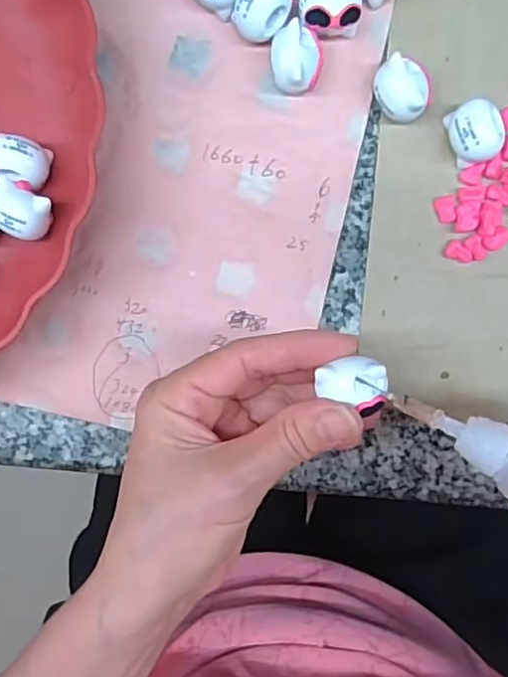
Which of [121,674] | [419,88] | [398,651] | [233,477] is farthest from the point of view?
[398,651]

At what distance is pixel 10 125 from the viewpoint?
286 millimetres

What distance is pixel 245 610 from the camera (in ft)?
1.131

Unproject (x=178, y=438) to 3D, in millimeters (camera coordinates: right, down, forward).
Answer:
(-29, 38, 226)

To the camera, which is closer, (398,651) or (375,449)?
(375,449)

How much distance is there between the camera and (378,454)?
11.54 inches

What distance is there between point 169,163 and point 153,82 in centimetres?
3.7

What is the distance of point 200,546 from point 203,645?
16.1 cm

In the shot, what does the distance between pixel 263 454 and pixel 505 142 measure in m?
0.184

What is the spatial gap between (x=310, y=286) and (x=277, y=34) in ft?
0.357

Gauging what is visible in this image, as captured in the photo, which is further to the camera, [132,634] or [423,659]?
[423,659]

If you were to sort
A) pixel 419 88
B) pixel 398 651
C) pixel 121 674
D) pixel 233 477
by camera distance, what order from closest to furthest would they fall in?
pixel 233 477 < pixel 121 674 < pixel 419 88 < pixel 398 651

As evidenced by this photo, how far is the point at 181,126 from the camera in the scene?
28.8 cm

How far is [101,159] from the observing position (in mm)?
290

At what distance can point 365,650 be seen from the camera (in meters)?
0.333

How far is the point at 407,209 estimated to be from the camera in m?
0.289

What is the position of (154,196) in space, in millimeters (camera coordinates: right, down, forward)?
(-47, -67, 290)

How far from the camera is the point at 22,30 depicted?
28.3 cm

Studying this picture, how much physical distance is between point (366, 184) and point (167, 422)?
147mm

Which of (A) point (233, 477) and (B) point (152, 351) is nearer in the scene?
(A) point (233, 477)

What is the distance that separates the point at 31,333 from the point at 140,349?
0.177 feet

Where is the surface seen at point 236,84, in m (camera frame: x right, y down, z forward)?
(-0.009, -0.116, 0.288)

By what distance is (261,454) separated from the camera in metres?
0.214
